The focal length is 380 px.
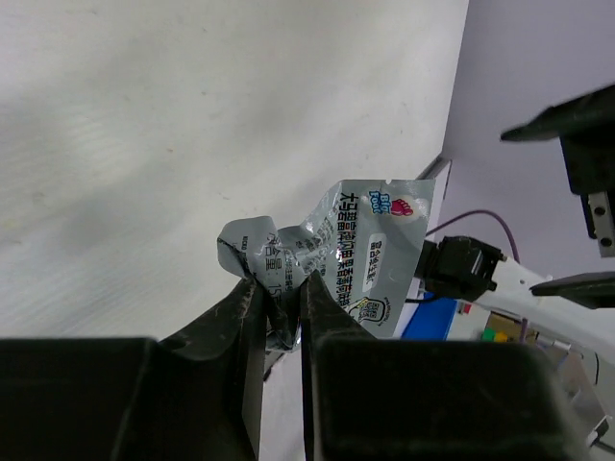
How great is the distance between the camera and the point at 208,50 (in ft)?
0.651

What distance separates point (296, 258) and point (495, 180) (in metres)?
0.730

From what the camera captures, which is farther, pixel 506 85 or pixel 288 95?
pixel 506 85

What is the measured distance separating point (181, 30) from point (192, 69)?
0.019m

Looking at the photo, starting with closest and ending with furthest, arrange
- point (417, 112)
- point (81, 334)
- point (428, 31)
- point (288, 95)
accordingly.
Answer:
point (81, 334), point (288, 95), point (428, 31), point (417, 112)

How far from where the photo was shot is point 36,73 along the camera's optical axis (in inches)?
5.42

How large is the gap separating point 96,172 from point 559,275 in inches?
34.38

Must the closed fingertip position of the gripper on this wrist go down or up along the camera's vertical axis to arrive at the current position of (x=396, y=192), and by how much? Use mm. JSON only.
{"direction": "up", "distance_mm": 32}

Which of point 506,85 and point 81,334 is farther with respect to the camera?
point 506,85

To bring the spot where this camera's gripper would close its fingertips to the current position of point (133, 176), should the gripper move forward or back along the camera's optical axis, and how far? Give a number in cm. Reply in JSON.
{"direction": "forward", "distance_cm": 3.5}

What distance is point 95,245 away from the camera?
0.178 metres

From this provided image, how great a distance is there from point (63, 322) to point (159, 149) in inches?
3.74

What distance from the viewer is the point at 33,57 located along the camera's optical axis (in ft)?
0.444

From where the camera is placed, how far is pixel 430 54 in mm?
495

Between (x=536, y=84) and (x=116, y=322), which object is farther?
(x=536, y=84)

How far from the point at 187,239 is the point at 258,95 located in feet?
0.335

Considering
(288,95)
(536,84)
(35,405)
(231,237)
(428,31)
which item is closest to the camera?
(35,405)

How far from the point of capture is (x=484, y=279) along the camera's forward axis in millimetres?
496

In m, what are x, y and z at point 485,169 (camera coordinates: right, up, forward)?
(0.363, 0.127, 0.735)

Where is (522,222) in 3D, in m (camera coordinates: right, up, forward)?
(0.445, 0.024, 0.751)

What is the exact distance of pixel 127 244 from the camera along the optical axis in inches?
7.60

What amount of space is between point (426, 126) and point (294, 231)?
19.97 inches

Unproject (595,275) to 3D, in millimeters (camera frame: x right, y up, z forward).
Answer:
(163, -23, 206)

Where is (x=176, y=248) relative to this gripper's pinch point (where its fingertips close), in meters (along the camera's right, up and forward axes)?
(-0.068, 0.008, 0.073)

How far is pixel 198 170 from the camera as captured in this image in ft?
0.717

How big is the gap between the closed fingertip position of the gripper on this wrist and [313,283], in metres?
0.029

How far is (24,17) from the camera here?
0.130 meters
